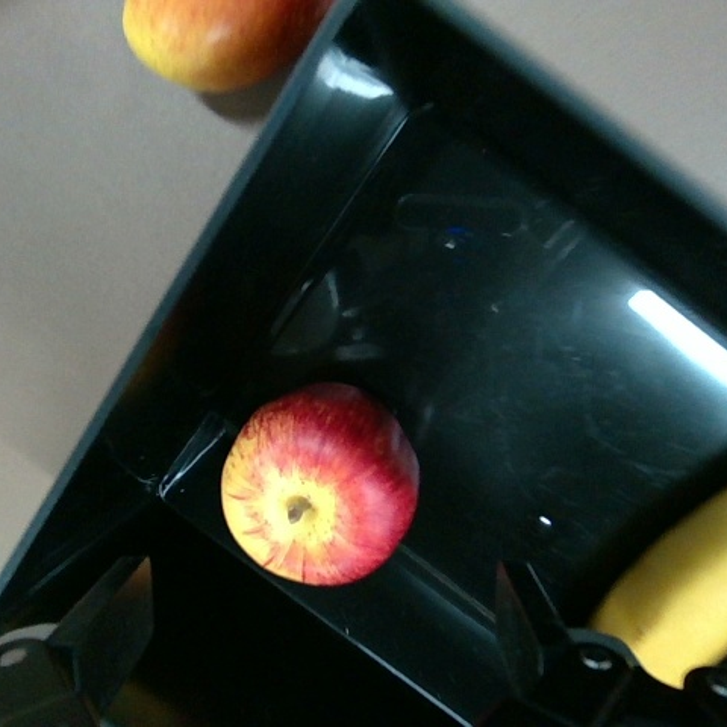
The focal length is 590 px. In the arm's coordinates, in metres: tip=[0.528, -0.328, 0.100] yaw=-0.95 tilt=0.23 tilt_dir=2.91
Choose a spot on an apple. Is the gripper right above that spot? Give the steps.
Apple: pixel (320, 482)
Going straight down, the gripper lands at: (348, 527)
Error right in the image ≈ -0.009 m
Error up in the image ≈ 0.016 m
Image right, in the arm's axes = (cos(yaw), sin(yaw)) = (cos(-0.95), sin(-0.95)) = (0.582, -0.813)
Image up, in the arm's axes = (-sin(yaw), cos(yaw)) = (0.813, 0.582)
Move = error right × image right + error up × image up = -0.009 × (0.582, -0.813) + 0.016 × (0.813, 0.582) = (0.008, 0.017) m
New position = tip + move = (0.528, -0.328) + (0.008, 0.017) = (0.536, -0.311) m
Length of the move = √(0.008² + 0.017²) = 0.019 m
Lined up (within 0.02 m)? 0.019 < 0.02, so yes
